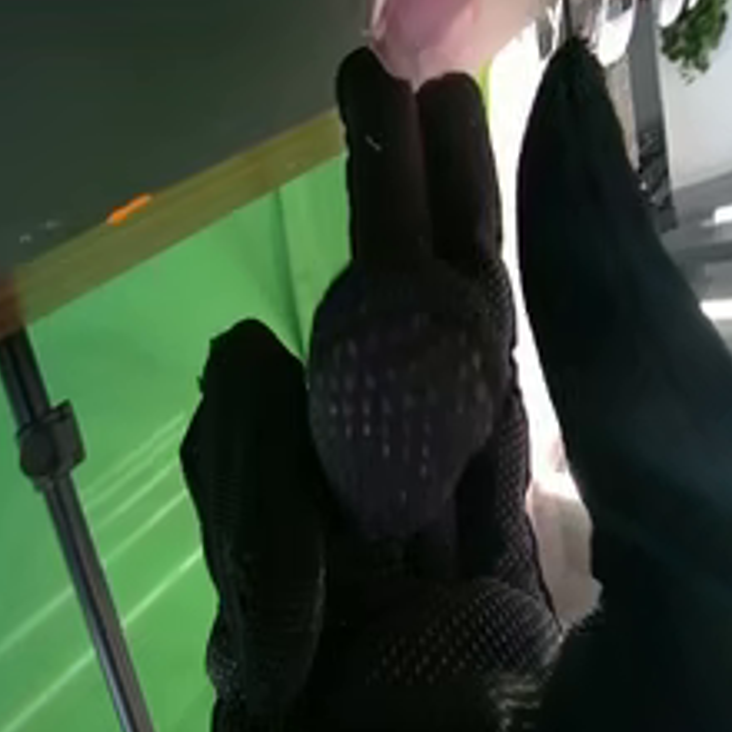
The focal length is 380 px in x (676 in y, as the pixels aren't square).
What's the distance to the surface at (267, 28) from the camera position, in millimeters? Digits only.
140
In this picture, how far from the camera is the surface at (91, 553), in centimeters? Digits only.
31.8
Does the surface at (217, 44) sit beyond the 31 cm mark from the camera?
No.
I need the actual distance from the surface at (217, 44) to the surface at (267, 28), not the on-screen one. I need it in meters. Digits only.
0.019
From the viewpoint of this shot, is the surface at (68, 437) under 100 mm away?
No.
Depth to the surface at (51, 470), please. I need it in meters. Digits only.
0.297
